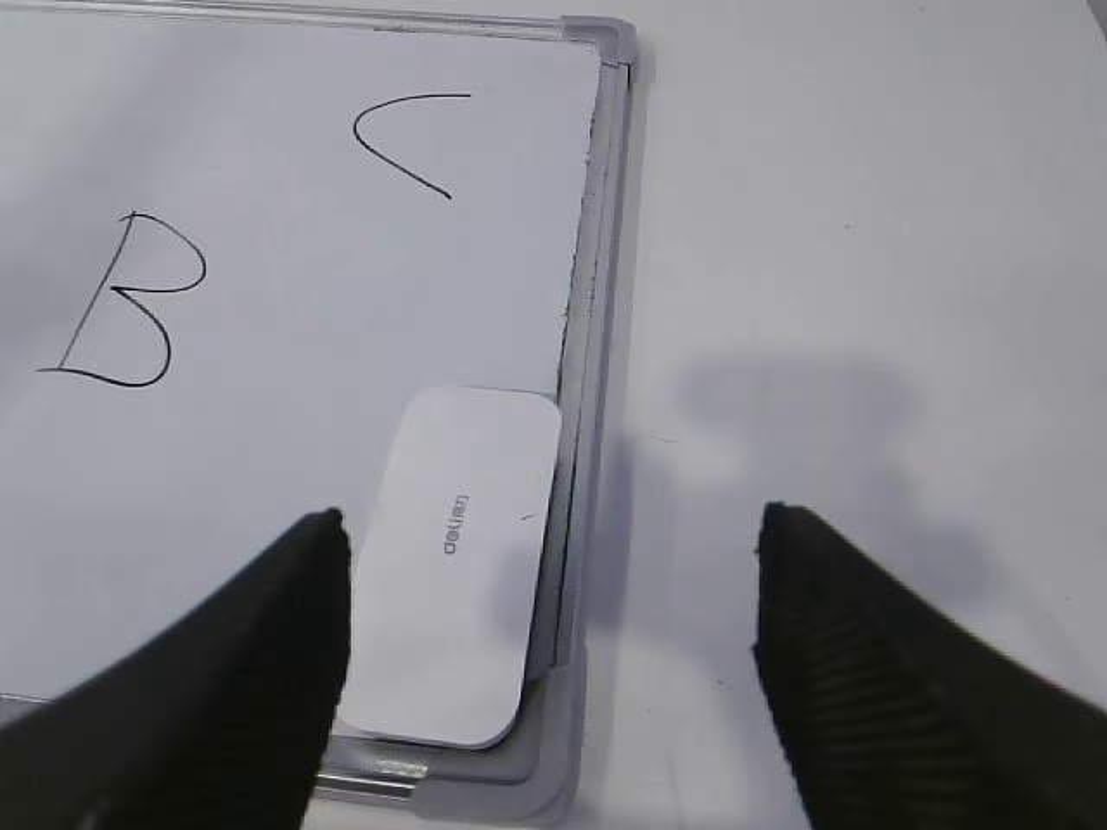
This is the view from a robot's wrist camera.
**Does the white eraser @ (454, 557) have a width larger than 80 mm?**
No.

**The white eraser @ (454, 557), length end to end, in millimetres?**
Approximately 132 mm.

